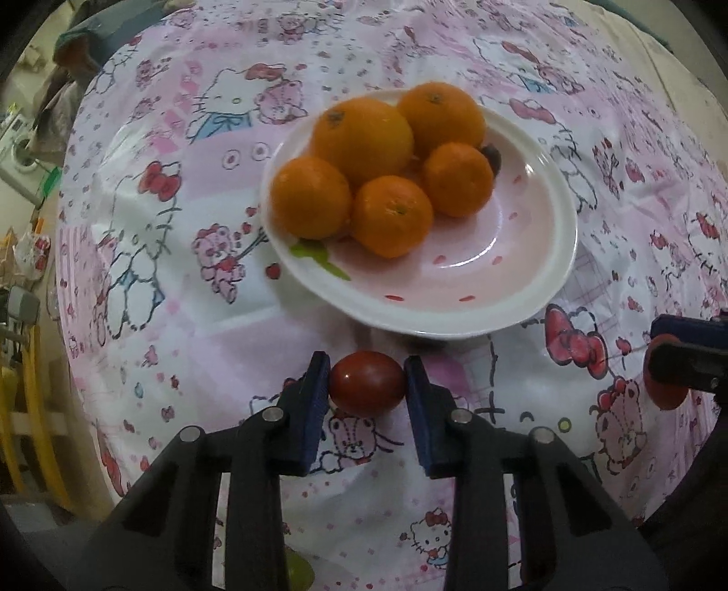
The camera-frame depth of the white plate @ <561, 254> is 5.1 in.
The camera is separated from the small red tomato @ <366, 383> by 4.0 in.
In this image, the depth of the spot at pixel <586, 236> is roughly 5.9 in.
